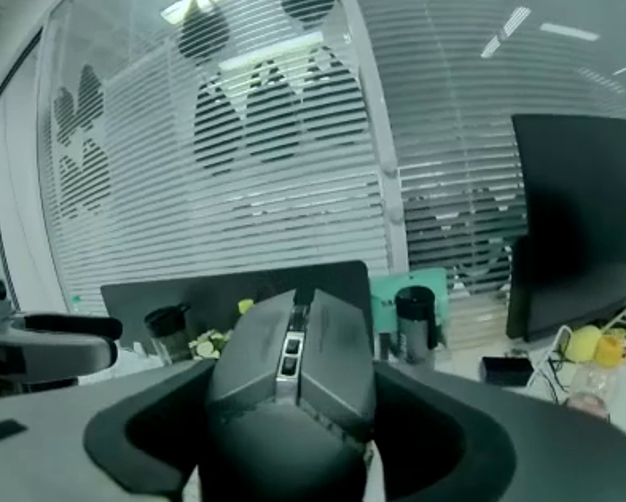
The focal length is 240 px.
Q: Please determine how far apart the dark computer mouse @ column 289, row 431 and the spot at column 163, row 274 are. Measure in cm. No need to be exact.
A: I'd say 68 centimetres.
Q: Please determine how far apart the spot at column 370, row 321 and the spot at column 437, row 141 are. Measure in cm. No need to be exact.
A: I'd say 39 centimetres.
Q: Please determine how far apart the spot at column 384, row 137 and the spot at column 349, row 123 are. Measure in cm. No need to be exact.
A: I'd say 9 centimetres.
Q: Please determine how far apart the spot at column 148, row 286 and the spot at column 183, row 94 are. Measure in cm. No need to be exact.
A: I'd say 53 centimetres.
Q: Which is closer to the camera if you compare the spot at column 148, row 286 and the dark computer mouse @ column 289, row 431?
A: Should be the dark computer mouse @ column 289, row 431.
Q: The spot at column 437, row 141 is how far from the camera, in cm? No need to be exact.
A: 44 centimetres or so.
